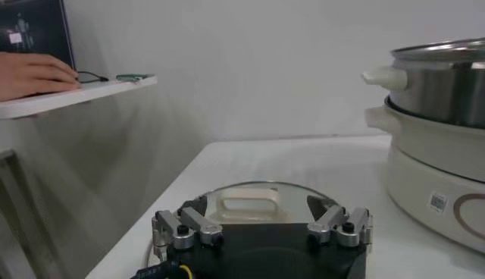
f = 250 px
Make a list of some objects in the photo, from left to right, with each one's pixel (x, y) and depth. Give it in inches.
black laptop: [26, 26], 24.4 in
white shelf board: [35, 105], 13.5 in
green object: [130, 77], 21.0 in
glass pot lid: [251, 202], 13.6 in
white electric cooker: [433, 111], 10.8 in
stainless steel steamer pot: [444, 82], 10.0 in

